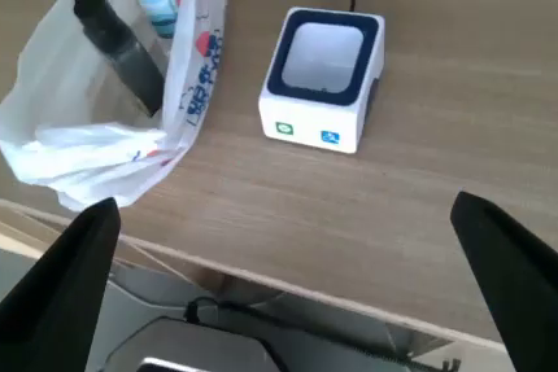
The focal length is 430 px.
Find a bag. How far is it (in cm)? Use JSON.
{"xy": [84, 147], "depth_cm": 38.3}
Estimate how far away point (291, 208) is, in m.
0.416
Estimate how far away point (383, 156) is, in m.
0.418
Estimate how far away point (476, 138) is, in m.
0.406
